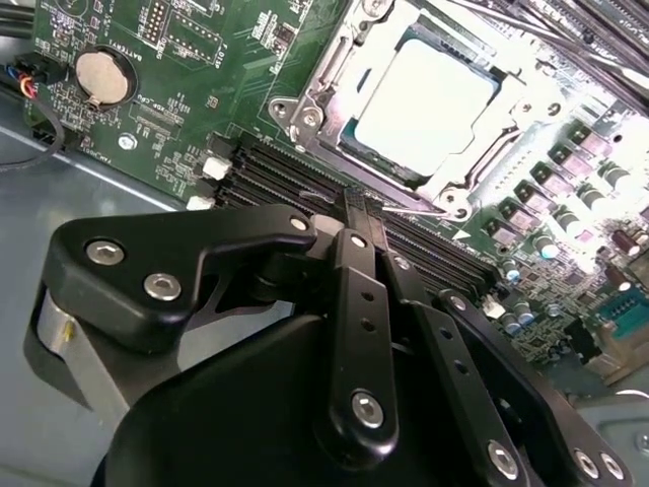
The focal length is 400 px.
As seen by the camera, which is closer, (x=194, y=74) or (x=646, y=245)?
(x=194, y=74)

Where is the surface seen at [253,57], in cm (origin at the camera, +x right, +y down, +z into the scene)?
(-2.7, -7.1, 15.4)

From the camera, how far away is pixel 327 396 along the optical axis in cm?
6.3

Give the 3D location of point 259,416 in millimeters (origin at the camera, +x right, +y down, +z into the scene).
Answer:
(-10, 27, 62)

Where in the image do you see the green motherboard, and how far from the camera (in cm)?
(184, 91), 16.3 cm

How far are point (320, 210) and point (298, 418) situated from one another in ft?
0.423

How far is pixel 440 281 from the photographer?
207 millimetres

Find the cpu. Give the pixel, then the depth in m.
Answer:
[426, 101], 0.152 m

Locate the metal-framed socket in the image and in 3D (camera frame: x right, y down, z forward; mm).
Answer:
(315, 96), at (-3, -56, 156)

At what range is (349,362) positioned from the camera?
7.0 cm

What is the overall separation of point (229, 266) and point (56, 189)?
0.112 metres

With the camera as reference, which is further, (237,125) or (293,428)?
(237,125)

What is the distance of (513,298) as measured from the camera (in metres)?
0.191

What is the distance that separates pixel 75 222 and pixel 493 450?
0.277 ft

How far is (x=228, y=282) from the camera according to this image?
9.8 centimetres

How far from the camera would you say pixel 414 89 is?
15.0 cm

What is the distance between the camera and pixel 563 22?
140 mm

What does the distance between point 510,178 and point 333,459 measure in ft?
0.501

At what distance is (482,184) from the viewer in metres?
0.178

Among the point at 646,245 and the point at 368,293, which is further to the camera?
the point at 646,245
